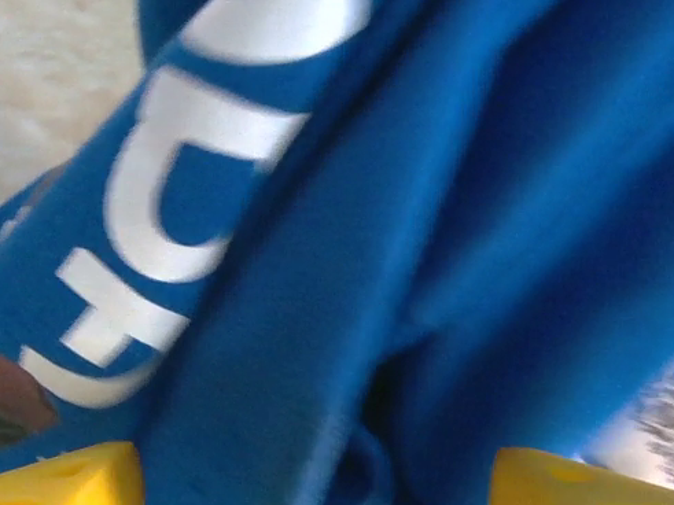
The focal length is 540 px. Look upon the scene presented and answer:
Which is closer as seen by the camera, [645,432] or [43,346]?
[43,346]

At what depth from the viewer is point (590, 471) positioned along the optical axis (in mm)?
81

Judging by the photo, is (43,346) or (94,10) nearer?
(43,346)

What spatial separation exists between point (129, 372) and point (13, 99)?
36.2 cm

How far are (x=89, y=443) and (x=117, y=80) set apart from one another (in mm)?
402

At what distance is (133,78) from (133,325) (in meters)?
0.418

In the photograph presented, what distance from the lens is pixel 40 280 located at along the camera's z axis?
0.087 metres

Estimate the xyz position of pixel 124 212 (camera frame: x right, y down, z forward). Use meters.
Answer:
(-0.033, -0.006, 0.082)

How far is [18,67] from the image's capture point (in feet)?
1.267

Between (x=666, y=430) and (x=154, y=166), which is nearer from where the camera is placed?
(x=154, y=166)

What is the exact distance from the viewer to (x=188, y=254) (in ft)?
0.274

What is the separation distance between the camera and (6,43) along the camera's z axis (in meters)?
0.389

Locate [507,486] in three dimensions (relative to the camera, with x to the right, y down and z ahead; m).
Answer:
(0.028, 0.038, 0.087)

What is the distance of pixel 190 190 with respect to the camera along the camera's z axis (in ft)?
0.264

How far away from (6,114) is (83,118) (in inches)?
2.07

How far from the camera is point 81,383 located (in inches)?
3.67

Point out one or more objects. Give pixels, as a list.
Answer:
- blue cloth [500,217]

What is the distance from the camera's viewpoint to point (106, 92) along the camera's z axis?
0.425 m
